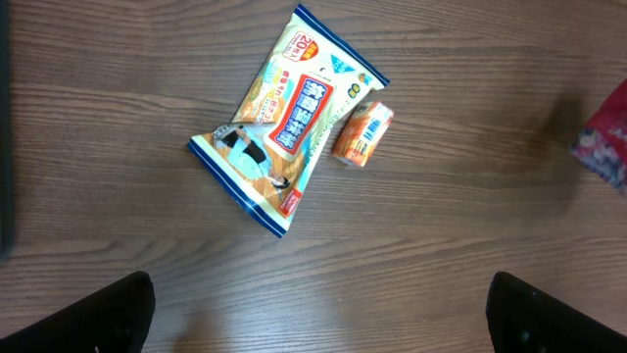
What's the distance between the gripper's fingertips and the snack bag seen at (316,77)? In mm, please.
298 millimeters.
